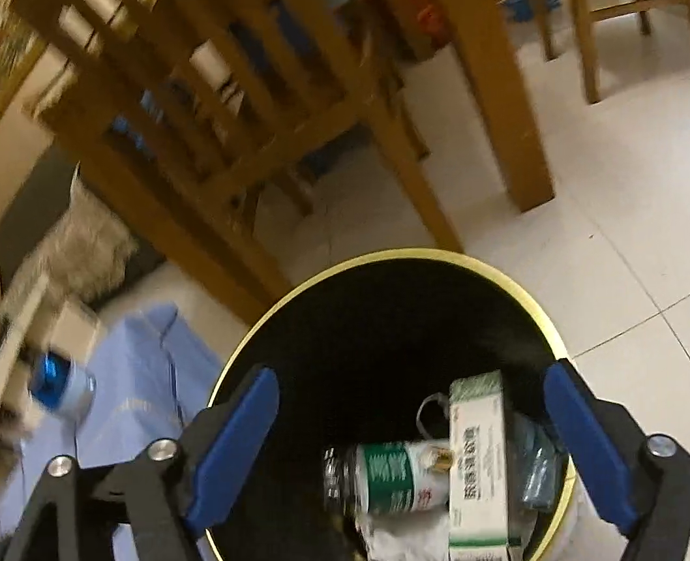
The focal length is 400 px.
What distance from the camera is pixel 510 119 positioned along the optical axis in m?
0.64

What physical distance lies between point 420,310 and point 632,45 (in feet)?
4.51

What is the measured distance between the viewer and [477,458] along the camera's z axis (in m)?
0.27

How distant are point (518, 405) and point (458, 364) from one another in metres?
0.06

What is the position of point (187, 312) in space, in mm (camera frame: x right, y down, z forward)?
(-533, 109, 1279)

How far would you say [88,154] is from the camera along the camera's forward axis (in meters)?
0.63

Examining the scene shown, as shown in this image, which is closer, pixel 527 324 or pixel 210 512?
pixel 210 512

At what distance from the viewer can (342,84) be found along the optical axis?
1.896ft

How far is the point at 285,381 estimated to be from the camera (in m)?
0.31

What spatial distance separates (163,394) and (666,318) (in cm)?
69.6

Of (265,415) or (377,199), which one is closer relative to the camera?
(265,415)

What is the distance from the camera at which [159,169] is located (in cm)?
75.8

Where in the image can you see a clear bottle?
[386, 479]

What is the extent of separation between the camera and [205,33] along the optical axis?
47.1cm

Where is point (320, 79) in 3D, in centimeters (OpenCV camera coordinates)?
(-4.8, -31.5, 57.9)

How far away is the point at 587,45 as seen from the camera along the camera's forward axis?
2.471 ft

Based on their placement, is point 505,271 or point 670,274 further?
point 505,271

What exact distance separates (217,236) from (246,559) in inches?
30.05
